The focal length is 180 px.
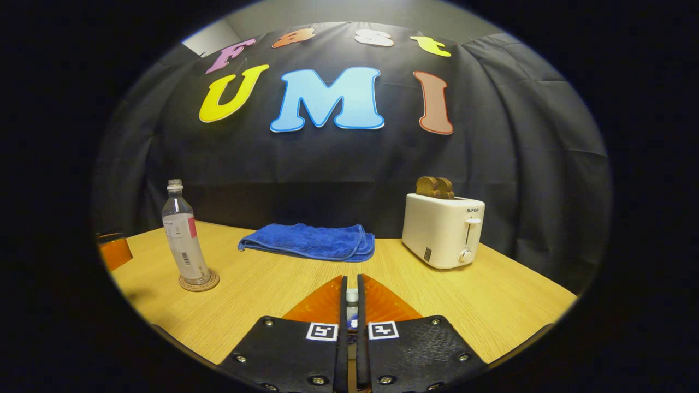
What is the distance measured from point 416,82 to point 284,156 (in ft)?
1.844

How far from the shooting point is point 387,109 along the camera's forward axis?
476 millimetres

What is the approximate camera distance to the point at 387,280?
0.291 meters

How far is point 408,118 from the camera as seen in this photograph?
1.594 ft

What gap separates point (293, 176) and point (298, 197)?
7.5 centimetres

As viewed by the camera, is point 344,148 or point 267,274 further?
point 344,148

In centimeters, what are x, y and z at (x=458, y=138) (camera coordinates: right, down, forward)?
(40.0, -26.2, 51.1)

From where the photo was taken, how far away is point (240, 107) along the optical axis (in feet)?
1.406

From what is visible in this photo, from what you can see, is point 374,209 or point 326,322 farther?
point 374,209

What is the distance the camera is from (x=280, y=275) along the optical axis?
288 mm

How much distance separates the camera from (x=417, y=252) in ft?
1.258

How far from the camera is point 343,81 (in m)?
0.452

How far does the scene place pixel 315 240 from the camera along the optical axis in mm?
412

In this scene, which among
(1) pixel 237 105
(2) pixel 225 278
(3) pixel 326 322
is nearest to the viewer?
(3) pixel 326 322

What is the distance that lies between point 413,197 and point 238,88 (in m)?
0.749

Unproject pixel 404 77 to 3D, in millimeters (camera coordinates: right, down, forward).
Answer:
(198, -516, 460)

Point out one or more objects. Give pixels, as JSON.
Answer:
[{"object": "table", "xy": [491, 295]}, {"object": "water bottle", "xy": [183, 234]}]

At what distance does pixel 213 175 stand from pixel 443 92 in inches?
36.81
